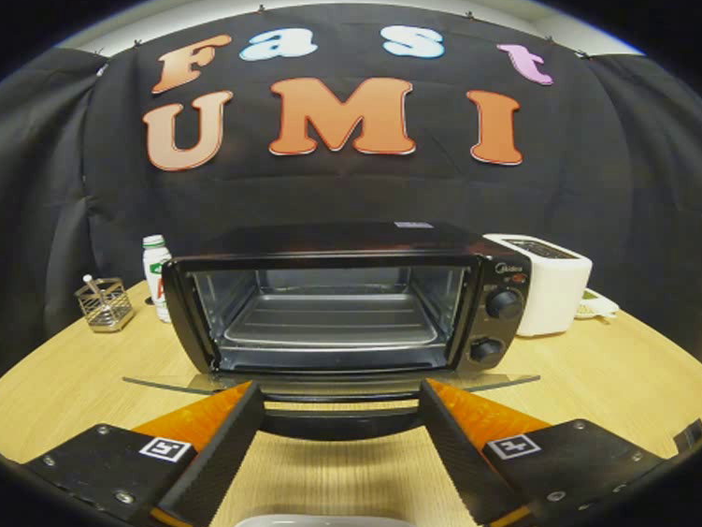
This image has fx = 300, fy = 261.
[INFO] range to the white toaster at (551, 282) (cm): 36.9
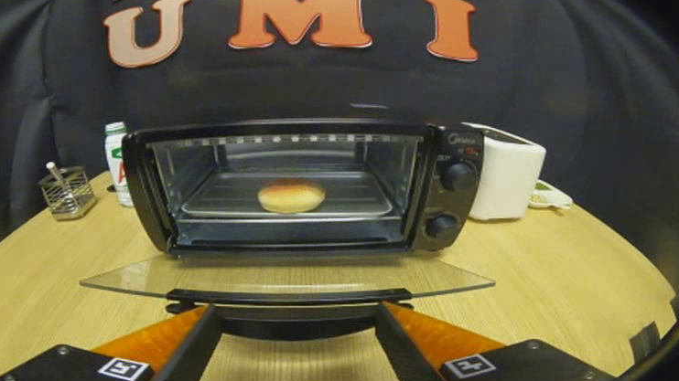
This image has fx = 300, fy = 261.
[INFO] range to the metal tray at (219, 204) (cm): 32.2
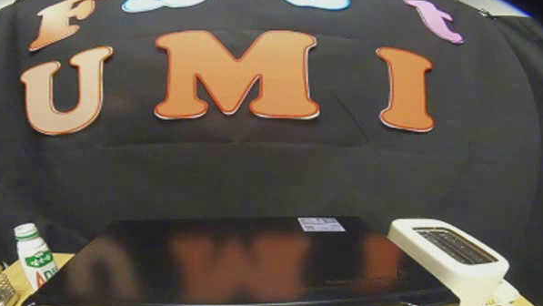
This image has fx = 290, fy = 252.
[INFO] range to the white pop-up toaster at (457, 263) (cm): 30.2
